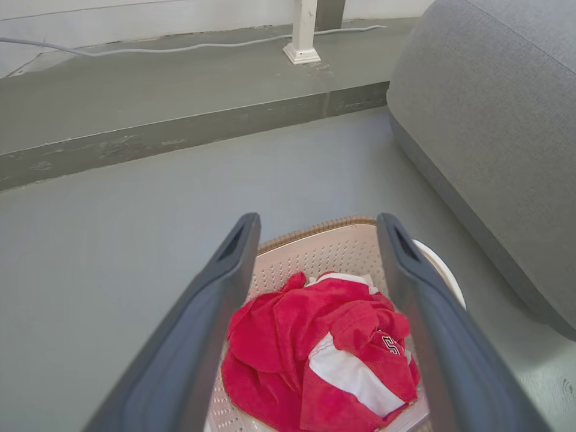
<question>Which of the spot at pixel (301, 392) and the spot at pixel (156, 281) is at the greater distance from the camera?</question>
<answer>The spot at pixel (156, 281)</answer>
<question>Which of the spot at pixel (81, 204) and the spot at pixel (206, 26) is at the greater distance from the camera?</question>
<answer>The spot at pixel (206, 26)</answer>
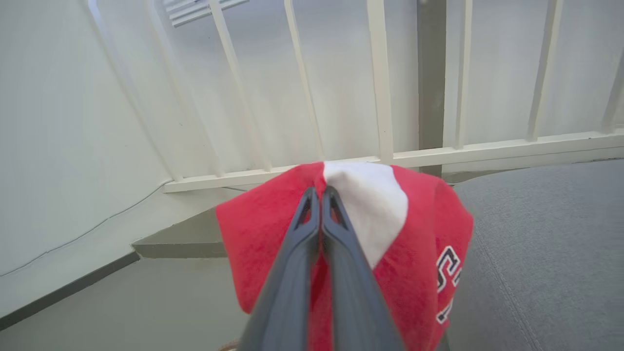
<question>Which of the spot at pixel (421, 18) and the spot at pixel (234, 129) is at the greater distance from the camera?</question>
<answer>The spot at pixel (234, 129)</answer>
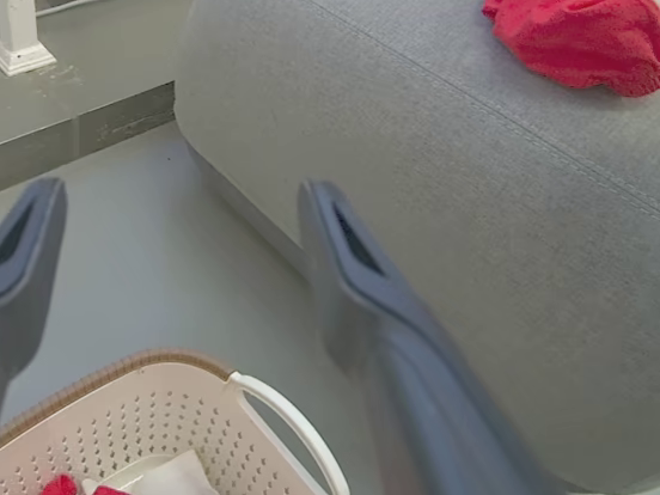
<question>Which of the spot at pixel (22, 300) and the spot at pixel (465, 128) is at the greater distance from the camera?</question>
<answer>The spot at pixel (465, 128)</answer>
